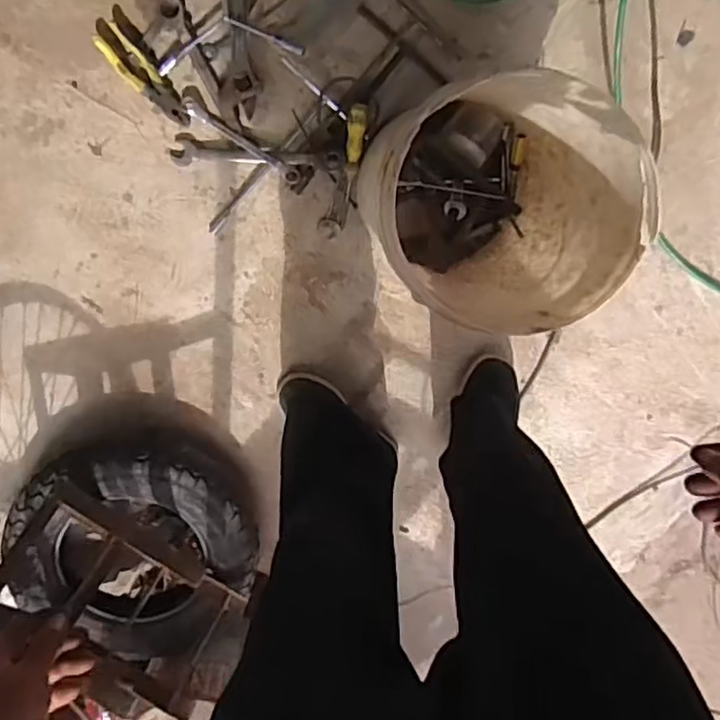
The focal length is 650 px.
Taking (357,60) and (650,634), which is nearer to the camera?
(650,634)

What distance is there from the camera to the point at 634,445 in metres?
1.301

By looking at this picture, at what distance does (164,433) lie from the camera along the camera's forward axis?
3.712 feet

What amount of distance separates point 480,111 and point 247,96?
362 mm

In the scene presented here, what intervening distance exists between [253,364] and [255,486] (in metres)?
0.225

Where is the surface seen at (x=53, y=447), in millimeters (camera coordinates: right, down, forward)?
(-540, 152, 1118)

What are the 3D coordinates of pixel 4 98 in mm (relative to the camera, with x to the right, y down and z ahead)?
(-587, -429, 974)

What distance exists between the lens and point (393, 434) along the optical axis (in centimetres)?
122.1

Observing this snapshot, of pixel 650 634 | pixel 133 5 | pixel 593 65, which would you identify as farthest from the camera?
pixel 593 65

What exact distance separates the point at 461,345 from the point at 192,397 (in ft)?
1.568

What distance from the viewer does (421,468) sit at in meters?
1.259

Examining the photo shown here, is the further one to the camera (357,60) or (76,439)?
(76,439)

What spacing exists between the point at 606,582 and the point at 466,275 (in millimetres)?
556

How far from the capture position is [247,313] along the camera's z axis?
109.9cm

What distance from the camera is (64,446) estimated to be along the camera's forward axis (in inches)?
44.03

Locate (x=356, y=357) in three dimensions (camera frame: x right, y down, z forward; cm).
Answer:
(-1.2, -0.9, 115.4)

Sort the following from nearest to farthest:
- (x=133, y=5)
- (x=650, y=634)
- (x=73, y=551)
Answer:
(x=650, y=634)
(x=133, y=5)
(x=73, y=551)

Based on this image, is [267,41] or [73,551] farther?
[73,551]

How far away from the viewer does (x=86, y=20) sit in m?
0.953

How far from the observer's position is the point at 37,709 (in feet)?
1.653

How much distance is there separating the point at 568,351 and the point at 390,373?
12.51 inches

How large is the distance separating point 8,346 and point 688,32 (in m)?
1.234

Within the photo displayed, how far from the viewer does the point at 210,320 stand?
1.089 metres
